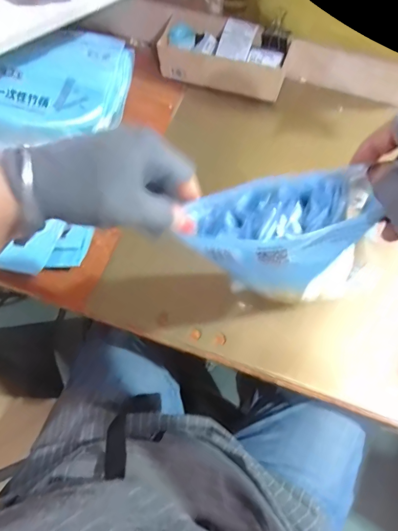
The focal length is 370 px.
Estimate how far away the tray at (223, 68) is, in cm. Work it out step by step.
Edges: (156, 44), (285, 74)
Real size ≈ 21.8 cm
Size in the image = sqrt((285 - 156)^2 + (74 - 44)^2) = 132 px
Depth = focal length * real size / size in the image = 370 * 21.8 / 132 = 61.1 cm
